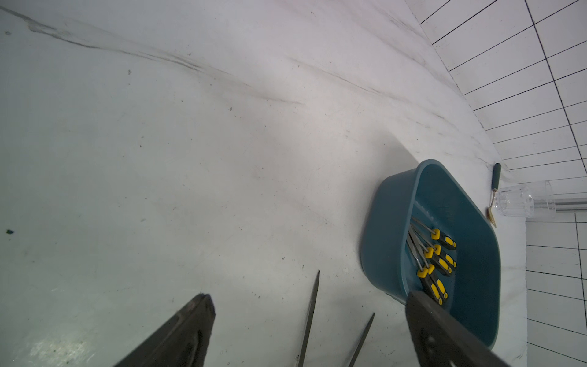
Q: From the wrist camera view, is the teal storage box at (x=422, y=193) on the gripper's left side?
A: No
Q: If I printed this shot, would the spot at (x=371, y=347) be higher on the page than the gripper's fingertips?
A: No
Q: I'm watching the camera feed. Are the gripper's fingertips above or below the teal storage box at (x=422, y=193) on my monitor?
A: Below
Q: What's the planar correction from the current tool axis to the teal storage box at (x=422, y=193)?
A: 17.6 centimeters right and 5.9 centimeters down
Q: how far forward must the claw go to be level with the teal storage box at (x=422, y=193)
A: Roughly 20.1 centimeters
